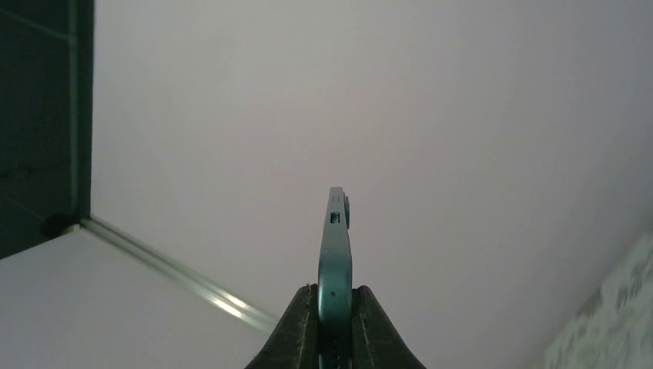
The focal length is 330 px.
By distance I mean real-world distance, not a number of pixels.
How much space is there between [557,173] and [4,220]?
11.148ft

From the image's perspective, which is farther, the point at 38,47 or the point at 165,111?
the point at 38,47

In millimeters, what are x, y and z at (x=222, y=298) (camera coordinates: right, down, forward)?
(-222, 242, 698)

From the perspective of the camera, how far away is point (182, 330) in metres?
0.636

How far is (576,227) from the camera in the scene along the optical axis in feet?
1.486

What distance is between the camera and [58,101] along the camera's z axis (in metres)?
2.514

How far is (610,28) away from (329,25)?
33.7cm

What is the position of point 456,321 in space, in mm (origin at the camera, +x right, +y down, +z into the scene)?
(215, 231, 554)

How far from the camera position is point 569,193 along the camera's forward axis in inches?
17.45

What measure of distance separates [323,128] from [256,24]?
191mm

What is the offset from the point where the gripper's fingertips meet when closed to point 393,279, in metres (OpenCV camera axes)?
(0.110, 0.129, 0.473)

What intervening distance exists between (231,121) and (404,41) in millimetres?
311

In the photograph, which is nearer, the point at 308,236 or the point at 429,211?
the point at 429,211

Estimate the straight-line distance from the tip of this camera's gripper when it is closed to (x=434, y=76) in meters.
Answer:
0.422

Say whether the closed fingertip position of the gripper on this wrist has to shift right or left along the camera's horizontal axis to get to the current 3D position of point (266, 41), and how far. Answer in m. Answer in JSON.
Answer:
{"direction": "left", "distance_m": 0.097}

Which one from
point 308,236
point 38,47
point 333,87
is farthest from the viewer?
point 38,47

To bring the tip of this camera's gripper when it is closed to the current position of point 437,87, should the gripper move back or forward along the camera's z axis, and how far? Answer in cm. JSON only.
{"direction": "forward", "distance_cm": 35.8}

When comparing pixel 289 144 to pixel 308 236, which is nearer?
pixel 289 144

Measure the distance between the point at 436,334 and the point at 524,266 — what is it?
0.632ft

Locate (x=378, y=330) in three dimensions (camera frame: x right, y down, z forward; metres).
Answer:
(0.010, 0.029, 0.065)

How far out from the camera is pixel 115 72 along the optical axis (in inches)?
25.00

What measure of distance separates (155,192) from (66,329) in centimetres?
28.2

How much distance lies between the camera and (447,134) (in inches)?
18.42

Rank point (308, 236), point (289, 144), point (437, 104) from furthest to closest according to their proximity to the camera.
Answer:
point (308, 236) → point (289, 144) → point (437, 104)

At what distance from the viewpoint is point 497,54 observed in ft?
1.372

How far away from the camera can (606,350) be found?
39.5 cm

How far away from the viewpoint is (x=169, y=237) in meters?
0.716
